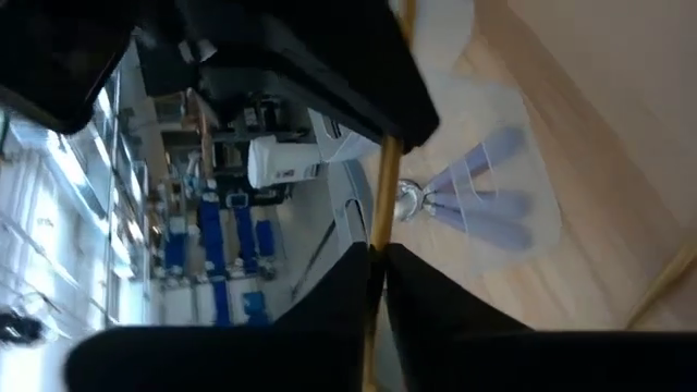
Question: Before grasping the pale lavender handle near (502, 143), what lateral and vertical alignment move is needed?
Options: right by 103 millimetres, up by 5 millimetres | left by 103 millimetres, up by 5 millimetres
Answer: right by 103 millimetres, up by 5 millimetres

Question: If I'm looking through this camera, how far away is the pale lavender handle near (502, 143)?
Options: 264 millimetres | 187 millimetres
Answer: 264 millimetres

